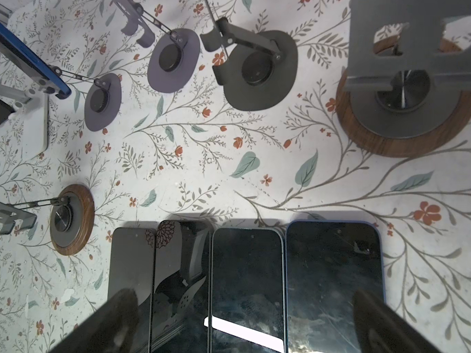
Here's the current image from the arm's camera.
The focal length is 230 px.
- Tell me whether the jaws would still fall short of the phone located at 244,321 once pushed 10 centimeters along their axis.
- No
- Need to align with the phone located at 244,321: what's my horizontal and vertical correction? Reply in plain English.
- It needs 0.1 centimeters to the left and 11.2 centimeters down.
